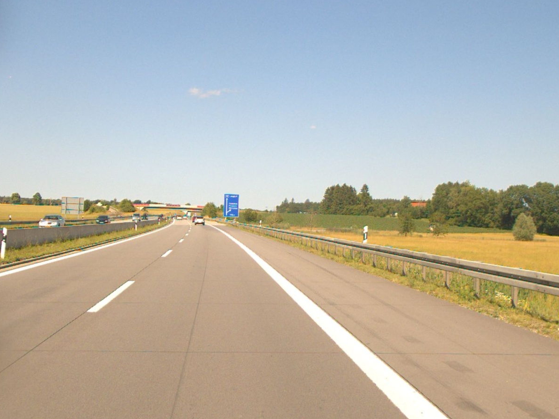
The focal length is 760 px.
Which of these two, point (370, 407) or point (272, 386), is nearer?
point (370, 407)

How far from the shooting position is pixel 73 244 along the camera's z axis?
36.3 m

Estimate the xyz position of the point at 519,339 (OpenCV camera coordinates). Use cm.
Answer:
(307, 160, 989)

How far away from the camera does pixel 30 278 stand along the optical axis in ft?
60.0

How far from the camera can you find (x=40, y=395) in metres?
6.42

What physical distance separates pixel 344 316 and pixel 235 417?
6.16 metres

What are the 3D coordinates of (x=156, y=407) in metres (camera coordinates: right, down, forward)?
(-1.00, 1.53, 6.09)

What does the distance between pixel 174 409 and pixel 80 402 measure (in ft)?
2.71

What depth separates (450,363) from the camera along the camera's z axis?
8.25 metres

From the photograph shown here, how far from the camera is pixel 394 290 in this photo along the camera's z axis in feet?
54.2

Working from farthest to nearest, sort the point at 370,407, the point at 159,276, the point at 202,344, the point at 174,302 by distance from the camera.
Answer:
the point at 159,276 > the point at 174,302 > the point at 202,344 > the point at 370,407

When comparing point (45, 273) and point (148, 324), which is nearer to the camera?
point (148, 324)

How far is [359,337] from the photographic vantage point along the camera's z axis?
988cm

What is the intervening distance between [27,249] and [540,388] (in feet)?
84.3

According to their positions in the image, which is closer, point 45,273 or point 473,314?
point 473,314

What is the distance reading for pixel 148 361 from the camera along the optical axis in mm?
7977

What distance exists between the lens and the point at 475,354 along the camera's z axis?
8841mm

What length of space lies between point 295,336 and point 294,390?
3.12 m

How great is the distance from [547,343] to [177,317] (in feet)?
17.3

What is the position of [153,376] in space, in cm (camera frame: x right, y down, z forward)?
(-121, 153, 718)

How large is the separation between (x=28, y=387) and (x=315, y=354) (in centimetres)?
329

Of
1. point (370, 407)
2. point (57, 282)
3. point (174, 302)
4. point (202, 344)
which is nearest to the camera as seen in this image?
point (370, 407)

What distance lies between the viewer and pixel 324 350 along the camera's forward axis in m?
8.91
